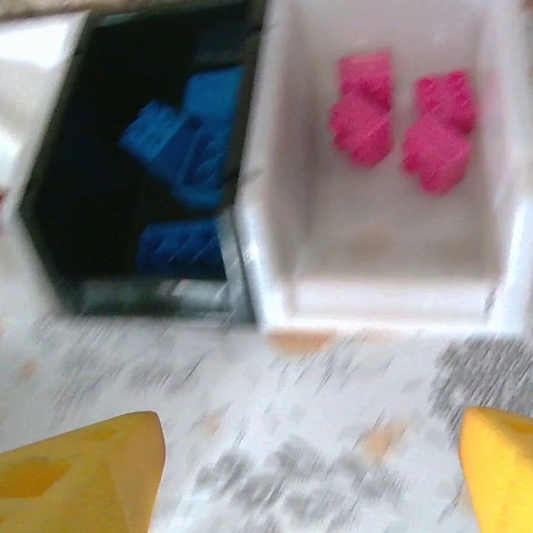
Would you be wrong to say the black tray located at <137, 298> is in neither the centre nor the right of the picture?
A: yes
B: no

B

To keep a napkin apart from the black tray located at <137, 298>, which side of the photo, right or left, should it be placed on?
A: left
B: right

B

